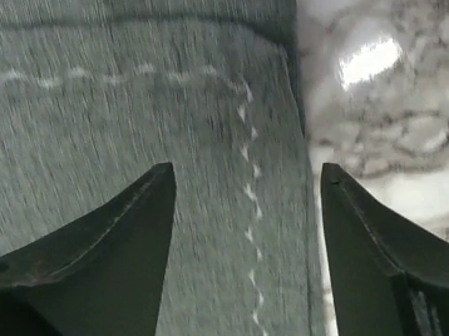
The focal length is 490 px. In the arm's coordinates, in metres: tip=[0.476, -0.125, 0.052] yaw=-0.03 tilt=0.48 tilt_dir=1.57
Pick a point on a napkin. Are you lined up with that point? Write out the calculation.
Napkin: pixel (50, 97)
Going straight down, the gripper lands at: (250, 134)
Gap right in the picture ~ -0.069 m
Gap up in the picture ~ 0.015 m
Picture right, in the arm's axes = (cos(yaw), sin(yaw)) = (cos(-0.03), sin(-0.03)) = (1.000, -0.030)
Picture up, in the arm's axes = (-sin(yaw), cos(yaw)) = (0.030, 1.000)
Move = gap right * picture right + gap up * picture up = -0.069 * (1.000, -0.030) + 0.015 * (0.030, 1.000) = (-0.069, 0.017) m
Target = tip + move = (0.476, -0.125) + (-0.069, 0.017) = (0.407, -0.108) m
Distance to move = sqrt((-0.069)**2 + 0.017**2) = 0.071 m
Lined up (within 0.02 m)? 0.071 >= 0.02, so no
